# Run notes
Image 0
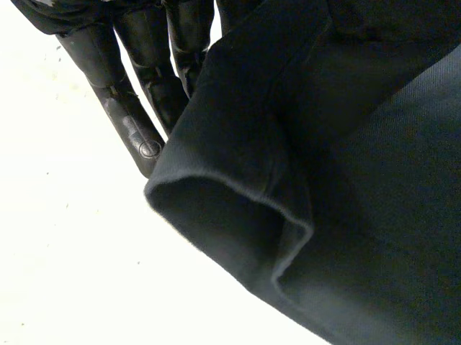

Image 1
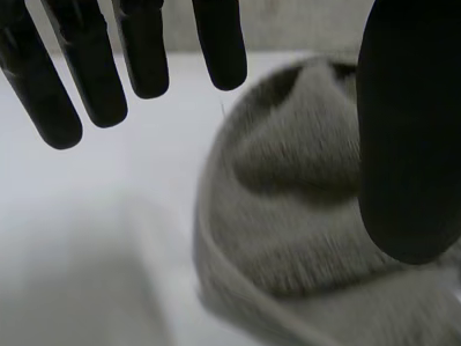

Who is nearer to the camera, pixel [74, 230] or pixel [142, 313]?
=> pixel [142, 313]
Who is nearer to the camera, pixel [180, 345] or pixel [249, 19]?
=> pixel [180, 345]
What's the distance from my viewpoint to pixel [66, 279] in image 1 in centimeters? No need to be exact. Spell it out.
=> thirty-four centimetres
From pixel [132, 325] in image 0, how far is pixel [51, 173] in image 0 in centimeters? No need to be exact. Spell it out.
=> thirty-one centimetres
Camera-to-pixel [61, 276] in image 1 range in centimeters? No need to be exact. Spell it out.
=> thirty-four centimetres
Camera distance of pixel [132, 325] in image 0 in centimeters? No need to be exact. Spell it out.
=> fifty-two centimetres
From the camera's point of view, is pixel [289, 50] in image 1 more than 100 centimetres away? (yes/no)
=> no
